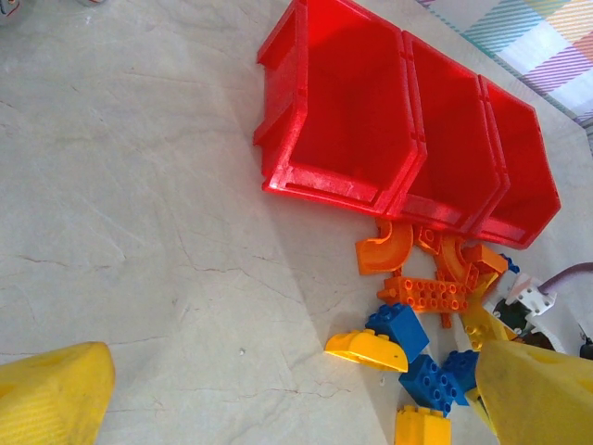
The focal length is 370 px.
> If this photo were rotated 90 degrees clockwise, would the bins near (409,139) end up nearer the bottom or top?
bottom
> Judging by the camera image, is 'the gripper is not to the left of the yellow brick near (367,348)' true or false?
false
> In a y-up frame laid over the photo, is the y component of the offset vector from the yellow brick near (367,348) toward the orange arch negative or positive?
positive
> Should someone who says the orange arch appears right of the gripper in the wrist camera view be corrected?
no
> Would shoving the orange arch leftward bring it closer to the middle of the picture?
yes
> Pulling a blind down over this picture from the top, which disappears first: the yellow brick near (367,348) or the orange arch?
the orange arch
